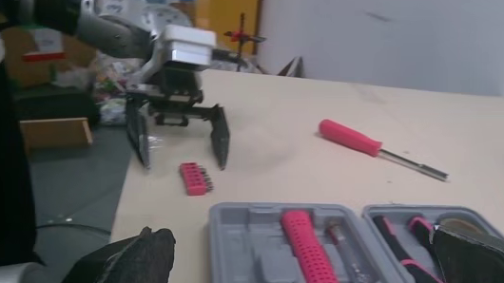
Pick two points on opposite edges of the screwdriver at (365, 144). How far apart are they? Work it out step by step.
True span ≈ 16.9 cm
Opposite edges: (320, 126), (447, 176)
Apparent span = √((447 - 320)² + (176 - 126)²) = 136 px
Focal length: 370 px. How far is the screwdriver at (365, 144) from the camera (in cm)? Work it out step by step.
Distance from the camera = focal length · true span / apparent span = 370 · 16.9 / 136 = 46.0 cm
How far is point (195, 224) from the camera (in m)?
0.30
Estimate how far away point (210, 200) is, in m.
0.34
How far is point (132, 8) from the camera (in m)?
0.36
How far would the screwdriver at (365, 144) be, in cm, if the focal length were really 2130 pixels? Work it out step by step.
Distance from the camera = focal length · true span / apparent span = 2130 · 16.9 / 136 = 264.7 cm
